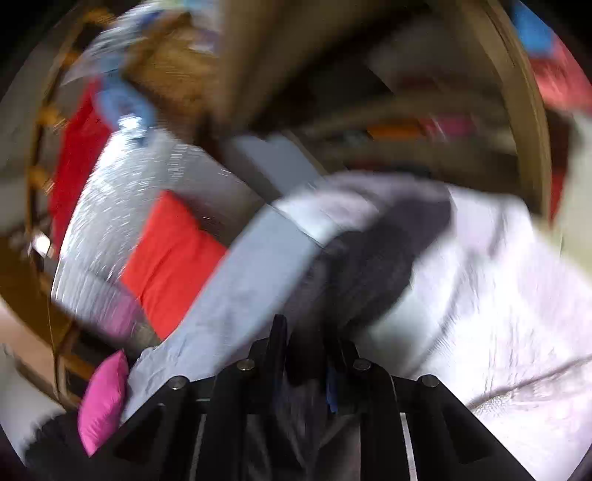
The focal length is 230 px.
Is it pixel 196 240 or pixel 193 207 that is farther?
pixel 193 207

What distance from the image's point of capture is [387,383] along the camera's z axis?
0.066m

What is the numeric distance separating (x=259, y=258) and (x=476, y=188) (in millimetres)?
441

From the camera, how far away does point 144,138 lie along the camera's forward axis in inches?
11.89

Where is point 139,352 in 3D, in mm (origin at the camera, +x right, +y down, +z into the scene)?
(-820, 470, 879)

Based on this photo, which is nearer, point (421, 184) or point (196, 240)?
point (421, 184)

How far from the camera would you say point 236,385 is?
66 millimetres

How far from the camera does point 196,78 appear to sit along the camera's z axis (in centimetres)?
25.8

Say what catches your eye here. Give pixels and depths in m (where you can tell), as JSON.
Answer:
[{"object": "jacket", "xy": [370, 266]}, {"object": "sheet", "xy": [236, 296], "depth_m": 0.353}]

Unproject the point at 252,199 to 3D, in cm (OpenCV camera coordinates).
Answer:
(-16.9, -21.7, 78.2)

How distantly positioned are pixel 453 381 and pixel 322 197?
321mm

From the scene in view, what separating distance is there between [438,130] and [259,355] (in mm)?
517

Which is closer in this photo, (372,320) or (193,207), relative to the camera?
(372,320)

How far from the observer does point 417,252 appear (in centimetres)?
19.0

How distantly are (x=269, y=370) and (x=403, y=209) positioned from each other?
229mm

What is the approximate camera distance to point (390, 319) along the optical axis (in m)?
0.170

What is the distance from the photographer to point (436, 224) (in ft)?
0.644

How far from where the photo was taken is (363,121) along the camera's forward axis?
1.450ft
